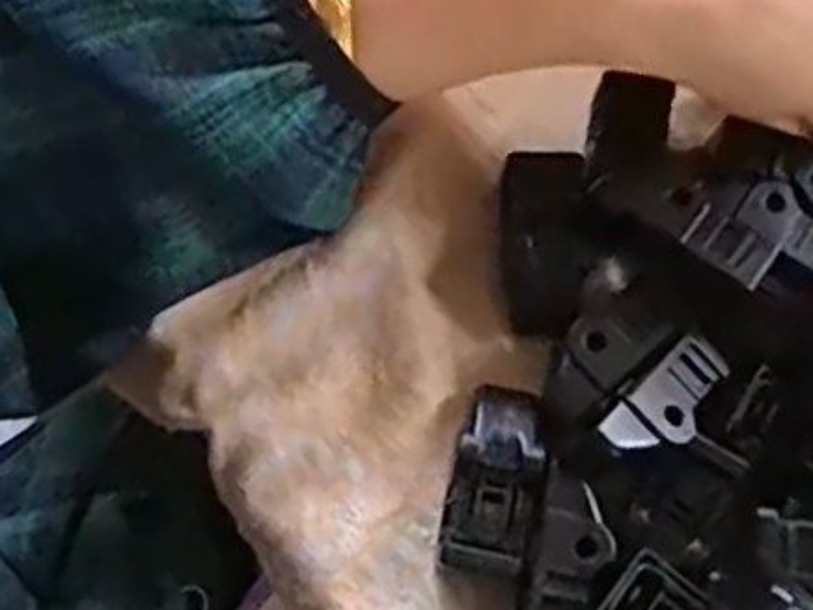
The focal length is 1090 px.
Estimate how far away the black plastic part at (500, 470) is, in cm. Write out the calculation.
Edges: (517, 391), (474, 573)
Real size ≈ 4.8 cm
Size in pixels = √((517 − 474)² + (573 − 391)²) = 187 px
Distance = focal length × real size / size in pixels = 1090 × 4.8 / 187 = 28.0 cm
